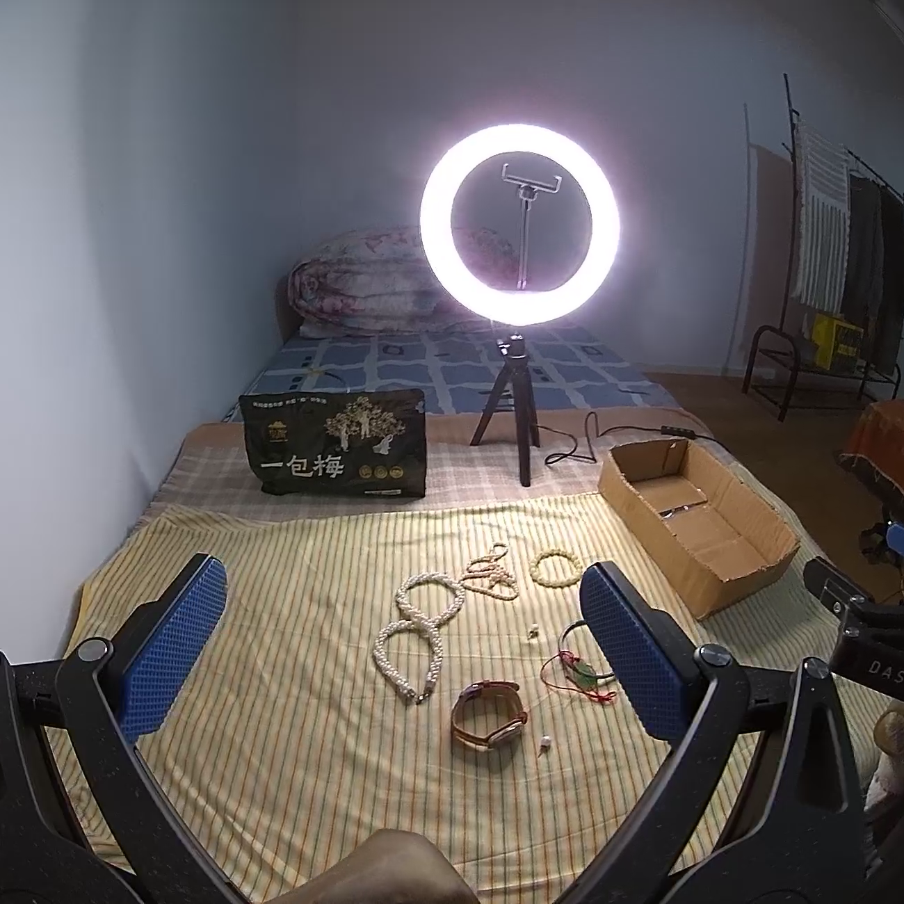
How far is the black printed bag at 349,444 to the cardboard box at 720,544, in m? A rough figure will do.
0.50 meters.

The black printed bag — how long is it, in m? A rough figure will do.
0.24 meters.

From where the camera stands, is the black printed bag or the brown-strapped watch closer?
The brown-strapped watch.

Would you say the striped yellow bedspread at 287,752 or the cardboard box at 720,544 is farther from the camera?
The cardboard box.

